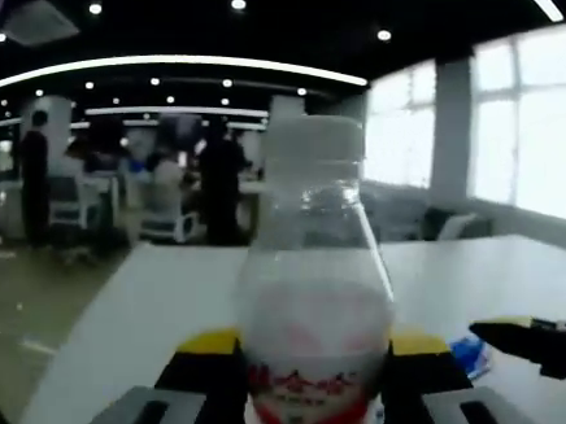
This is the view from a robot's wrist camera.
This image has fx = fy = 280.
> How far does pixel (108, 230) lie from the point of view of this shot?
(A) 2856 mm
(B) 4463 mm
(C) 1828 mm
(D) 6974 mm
A
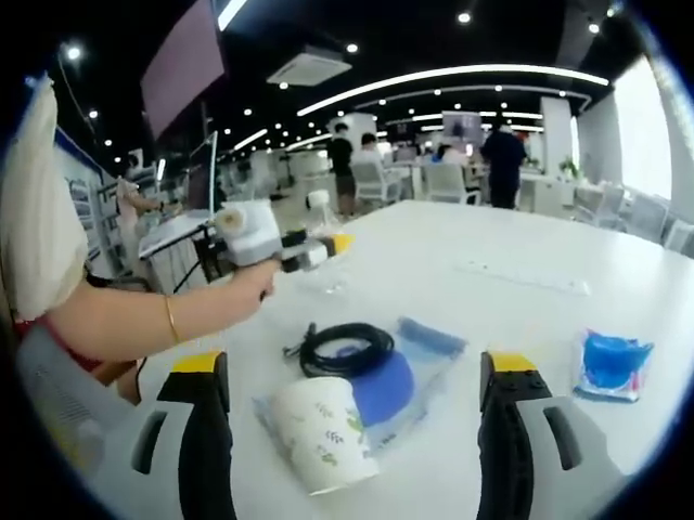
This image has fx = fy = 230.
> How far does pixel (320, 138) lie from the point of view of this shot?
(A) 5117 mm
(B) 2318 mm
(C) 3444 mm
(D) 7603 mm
A
